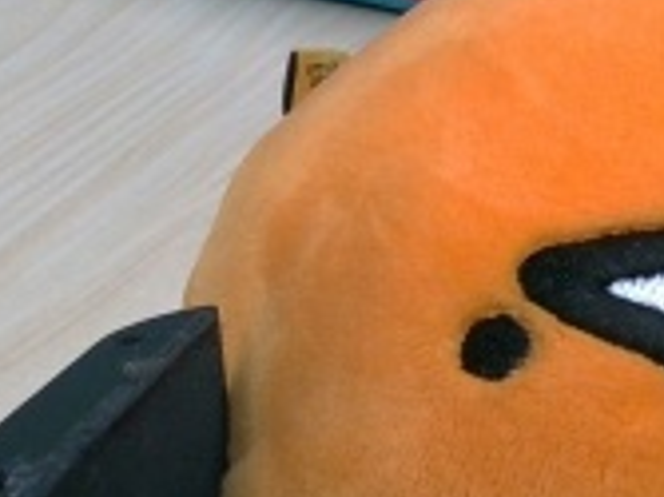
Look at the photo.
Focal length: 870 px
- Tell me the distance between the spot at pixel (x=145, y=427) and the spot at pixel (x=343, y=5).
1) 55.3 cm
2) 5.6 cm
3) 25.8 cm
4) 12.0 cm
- 3) 25.8 cm
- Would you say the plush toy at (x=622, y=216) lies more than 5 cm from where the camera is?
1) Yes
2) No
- 1) Yes
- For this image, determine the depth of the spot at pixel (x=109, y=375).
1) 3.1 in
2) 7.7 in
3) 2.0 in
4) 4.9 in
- 1) 3.1 in
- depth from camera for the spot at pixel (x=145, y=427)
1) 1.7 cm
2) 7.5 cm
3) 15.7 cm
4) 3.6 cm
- 2) 7.5 cm
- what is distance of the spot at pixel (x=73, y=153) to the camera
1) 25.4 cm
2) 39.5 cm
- 1) 25.4 cm
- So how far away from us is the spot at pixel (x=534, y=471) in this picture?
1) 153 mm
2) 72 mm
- 2) 72 mm
